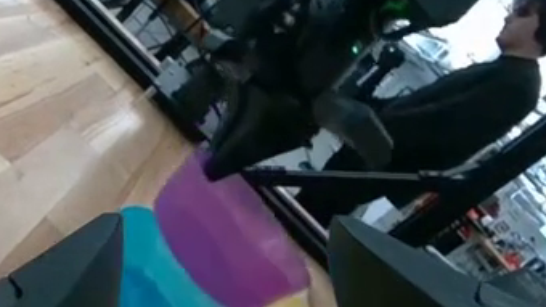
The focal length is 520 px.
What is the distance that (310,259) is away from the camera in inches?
31.65

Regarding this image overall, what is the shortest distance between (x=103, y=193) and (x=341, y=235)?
0.377 m

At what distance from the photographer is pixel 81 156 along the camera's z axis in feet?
1.490

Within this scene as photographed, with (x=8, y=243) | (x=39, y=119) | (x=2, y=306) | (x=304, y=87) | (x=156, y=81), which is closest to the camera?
(x=2, y=306)

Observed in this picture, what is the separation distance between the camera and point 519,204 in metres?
4.650

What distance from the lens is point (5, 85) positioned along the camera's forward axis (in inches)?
16.90

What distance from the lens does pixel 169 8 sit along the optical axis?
1.768m

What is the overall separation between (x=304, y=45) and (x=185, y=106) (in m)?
0.412

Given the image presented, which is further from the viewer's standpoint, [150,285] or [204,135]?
[204,135]

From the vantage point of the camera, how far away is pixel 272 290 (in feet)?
1.092

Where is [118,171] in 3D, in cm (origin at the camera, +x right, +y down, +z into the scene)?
(-15.3, 1.7, 49.6)

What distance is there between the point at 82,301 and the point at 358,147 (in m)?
0.275

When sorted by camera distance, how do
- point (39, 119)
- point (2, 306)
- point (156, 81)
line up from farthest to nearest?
point (156, 81) → point (39, 119) → point (2, 306)

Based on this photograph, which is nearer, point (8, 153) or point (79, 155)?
point (8, 153)

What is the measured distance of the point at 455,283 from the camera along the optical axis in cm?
8.0

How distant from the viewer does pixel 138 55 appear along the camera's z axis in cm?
77.7

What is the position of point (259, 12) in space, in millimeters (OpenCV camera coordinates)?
(-10, -92, 341)

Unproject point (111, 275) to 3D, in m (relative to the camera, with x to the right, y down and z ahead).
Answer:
(-0.029, 0.022, 0.091)

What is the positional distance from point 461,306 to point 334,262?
36 mm

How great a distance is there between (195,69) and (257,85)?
0.421 m

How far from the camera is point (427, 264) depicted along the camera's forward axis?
0.284 feet

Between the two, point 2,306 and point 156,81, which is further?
point 156,81

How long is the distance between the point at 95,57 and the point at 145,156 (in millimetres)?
190
